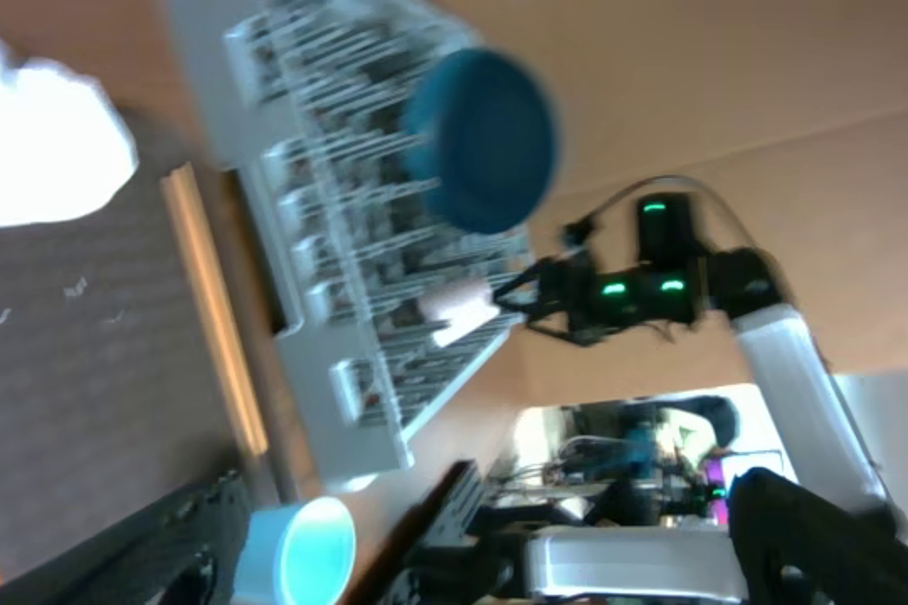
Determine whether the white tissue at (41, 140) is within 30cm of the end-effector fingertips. No
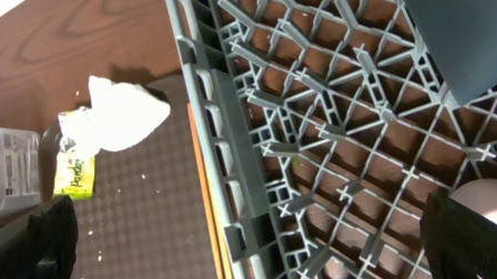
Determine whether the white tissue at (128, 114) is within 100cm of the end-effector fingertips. Yes
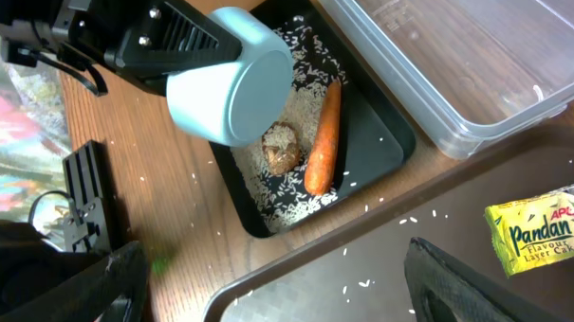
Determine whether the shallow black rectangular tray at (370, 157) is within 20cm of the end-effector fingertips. No
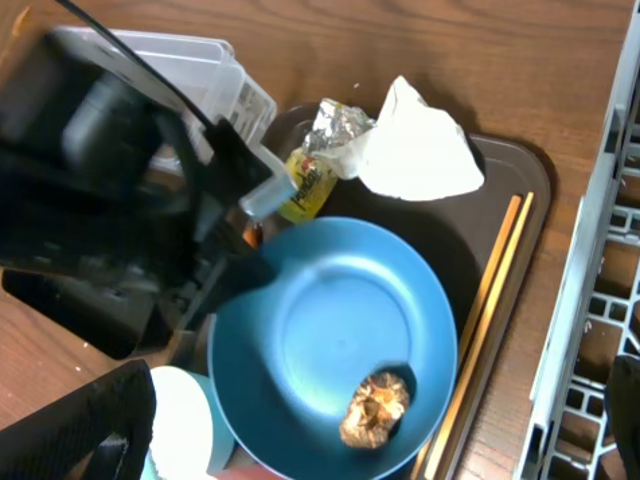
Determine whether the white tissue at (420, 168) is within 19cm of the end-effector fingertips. No
